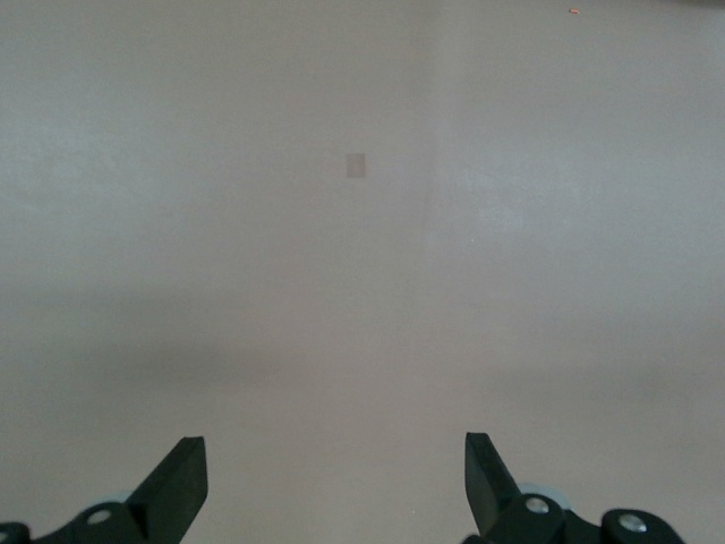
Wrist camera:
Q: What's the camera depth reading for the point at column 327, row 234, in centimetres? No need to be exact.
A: ~55 cm.
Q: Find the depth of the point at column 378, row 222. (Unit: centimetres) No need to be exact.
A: ~56 cm.
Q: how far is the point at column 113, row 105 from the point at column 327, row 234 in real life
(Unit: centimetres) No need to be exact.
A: ~30 cm.
